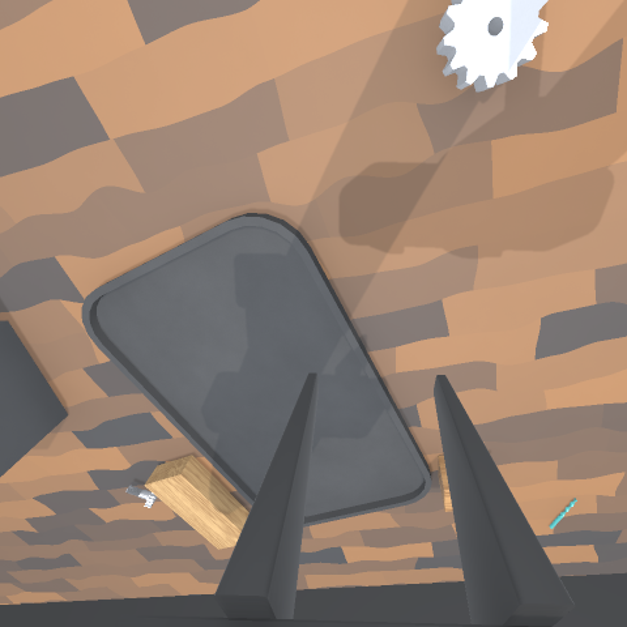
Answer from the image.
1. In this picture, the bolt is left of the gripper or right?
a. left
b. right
a
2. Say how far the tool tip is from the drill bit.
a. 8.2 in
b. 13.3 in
b
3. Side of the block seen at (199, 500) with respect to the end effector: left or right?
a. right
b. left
b
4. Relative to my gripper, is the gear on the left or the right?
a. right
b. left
a
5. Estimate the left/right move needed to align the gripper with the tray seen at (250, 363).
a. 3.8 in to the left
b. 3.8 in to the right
a
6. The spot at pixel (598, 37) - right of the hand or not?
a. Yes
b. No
a
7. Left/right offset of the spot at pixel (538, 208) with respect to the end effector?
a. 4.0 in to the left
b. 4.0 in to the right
b
